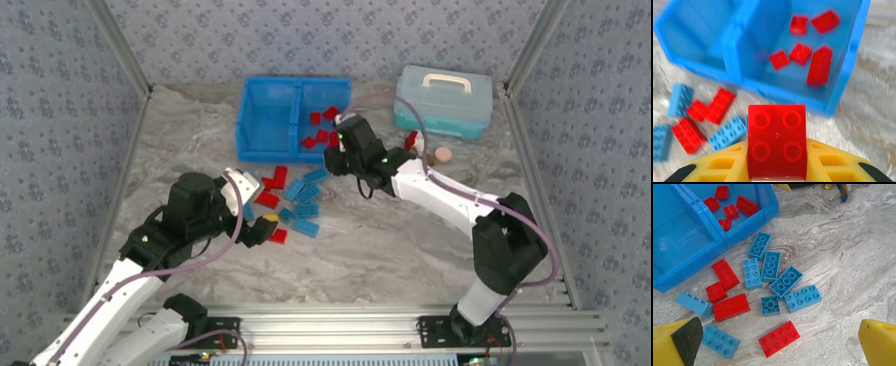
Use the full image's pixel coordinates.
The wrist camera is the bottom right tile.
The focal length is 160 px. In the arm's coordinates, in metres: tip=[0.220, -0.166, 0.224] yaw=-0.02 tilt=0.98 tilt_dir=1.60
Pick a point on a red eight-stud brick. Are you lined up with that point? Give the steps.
Red eight-stud brick: at (778, 338)
Where the gripper would land if lowered vertically: (787, 351)
Error right in the picture ~ -0.013 m
Error up in the picture ~ 0.018 m
Picture right, in the arm's axes = (cos(yaw), sin(yaw)) = (cos(-0.02), sin(-0.02)) = (1.000, -0.020)
Picture up, in the arm's axes = (-sin(yaw), cos(yaw)) = (0.020, 1.000)
Move = error right * picture right + error up * picture up = -0.013 * (1.000, -0.020) + 0.018 * (0.020, 1.000) = (-0.013, 0.018) m
New position = tip + move = (0.220, -0.166) + (-0.013, 0.018) = (0.207, -0.148) m
Length of the move = sqrt((-0.013)**2 + 0.018**2) = 0.022 m
Lined up (within 0.02 m)? 0.022 >= 0.02, so no
